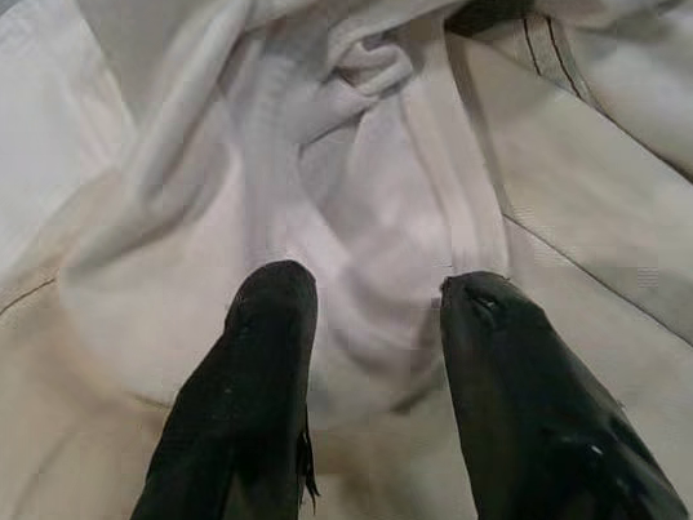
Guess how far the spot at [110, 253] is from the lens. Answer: About 12.5 cm
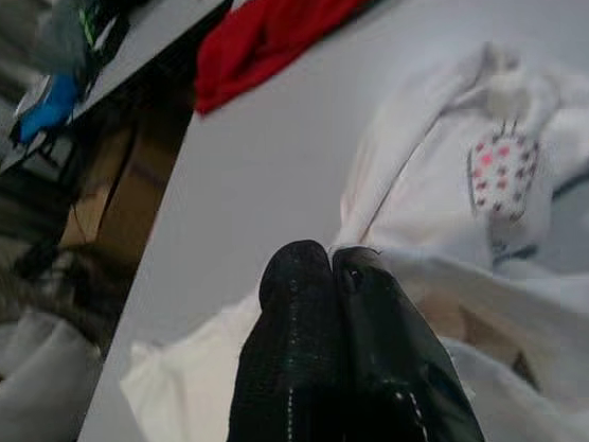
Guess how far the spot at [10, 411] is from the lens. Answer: About 89.6 cm
